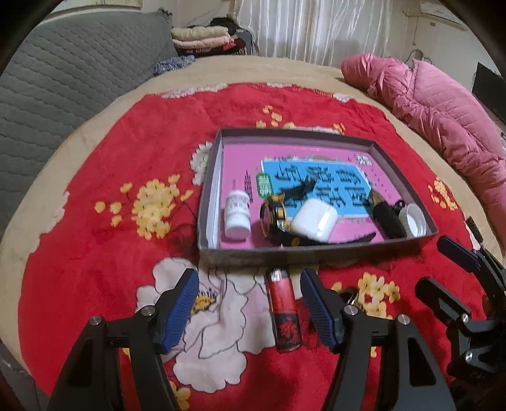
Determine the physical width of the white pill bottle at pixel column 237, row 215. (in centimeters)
Around 2.7 cm
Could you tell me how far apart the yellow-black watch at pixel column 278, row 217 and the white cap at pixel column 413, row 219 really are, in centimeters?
Around 20.4 cm
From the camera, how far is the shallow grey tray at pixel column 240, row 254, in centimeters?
Around 16.4 cm
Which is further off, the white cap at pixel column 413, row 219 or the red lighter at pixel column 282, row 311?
The white cap
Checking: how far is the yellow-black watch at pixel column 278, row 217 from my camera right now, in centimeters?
Around 16.8 cm
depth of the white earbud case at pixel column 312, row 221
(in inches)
Around 7.5 in
